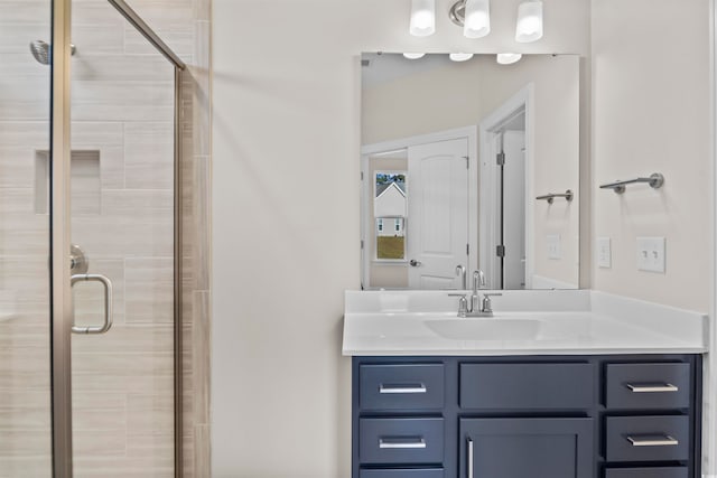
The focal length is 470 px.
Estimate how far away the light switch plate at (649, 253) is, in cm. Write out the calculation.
Endpoints: (651, 237), (651, 272)
Real span ≈ 12.3 cm
Span in pixels = 272 − 237 = 35 px
Distance from the camera = focal length × real span ÷ span in pixels = 470 × 12.3 ÷ 35 = 165.2 cm
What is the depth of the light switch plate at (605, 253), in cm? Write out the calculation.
Endpoints: (604, 237), (604, 268)
Real span ≈ 12.8 cm
Span in pixels = 268 − 237 = 31 px
Distance from the camera = focal length × real span ÷ span in pixels = 470 × 12.8 ÷ 31 = 194.1 cm
